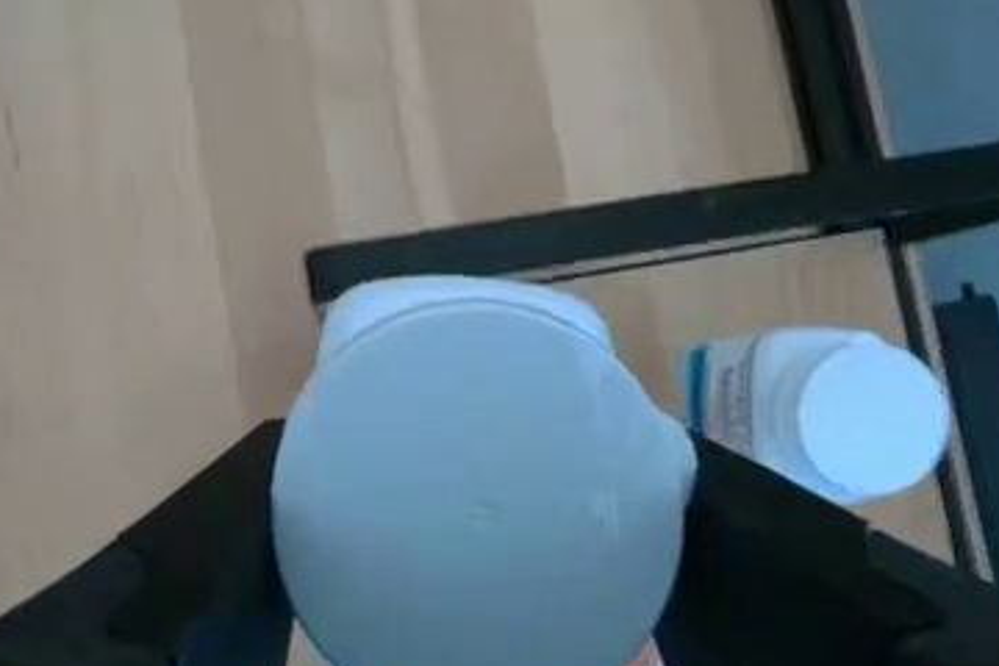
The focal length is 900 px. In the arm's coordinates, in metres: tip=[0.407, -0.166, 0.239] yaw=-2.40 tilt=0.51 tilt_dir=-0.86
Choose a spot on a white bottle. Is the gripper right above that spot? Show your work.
White bottle: pixel (478, 531)
Spot straight below the gripper: (455, 462)
Error right in the image ~ -0.001 m
Error up in the image ~ -0.006 m
Image right, in the arm's axes = (cos(yaw), sin(yaw)) = (cos(-2.40), sin(-2.40)) = (-0.737, -0.675)
Image up, in the arm's axes = (-sin(yaw), cos(yaw)) = (0.675, -0.737)
Move = error right * image right + error up * image up = -0.001 * (-0.737, -0.675) + (-0.006) * (0.675, -0.737) = (-0.003, 0.005) m
Goal = tip + move = (0.407, -0.166) + (-0.003, 0.005) = (0.404, -0.161) m
Distance to move = sqrt((-0.003)**2 + 0.005**2) = 0.006 m
Lined up (within 0.02 m)? 0.006 < 0.02, so yes
